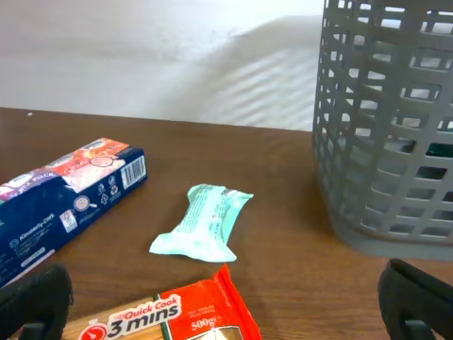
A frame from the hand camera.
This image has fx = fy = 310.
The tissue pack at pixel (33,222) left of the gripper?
yes
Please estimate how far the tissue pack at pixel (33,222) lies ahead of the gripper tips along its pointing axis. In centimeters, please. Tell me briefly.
About 16.6 cm.
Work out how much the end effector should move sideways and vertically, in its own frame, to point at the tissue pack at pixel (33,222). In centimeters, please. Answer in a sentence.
It's 18.7 cm to the left and 9.8 cm down in the gripper's frame.
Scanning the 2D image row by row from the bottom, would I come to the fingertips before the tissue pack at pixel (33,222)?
Yes.
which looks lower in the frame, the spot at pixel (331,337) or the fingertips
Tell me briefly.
In the frame, the spot at pixel (331,337) appears lower than the fingertips.
